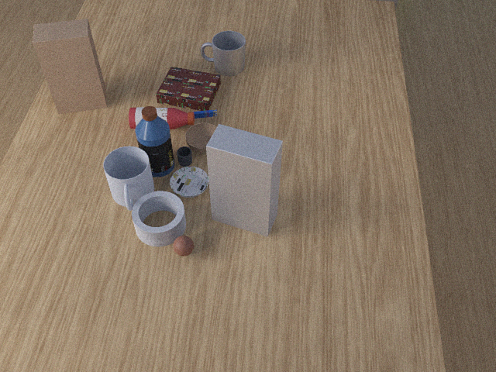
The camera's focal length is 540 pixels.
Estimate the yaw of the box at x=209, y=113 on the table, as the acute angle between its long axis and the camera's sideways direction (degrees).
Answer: 9
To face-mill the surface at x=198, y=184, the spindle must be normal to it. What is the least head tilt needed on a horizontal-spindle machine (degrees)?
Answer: 90
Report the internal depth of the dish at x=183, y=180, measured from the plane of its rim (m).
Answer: 0.014
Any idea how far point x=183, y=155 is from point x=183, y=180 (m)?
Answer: 0.069
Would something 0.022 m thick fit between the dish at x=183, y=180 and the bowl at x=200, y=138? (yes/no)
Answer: Yes.
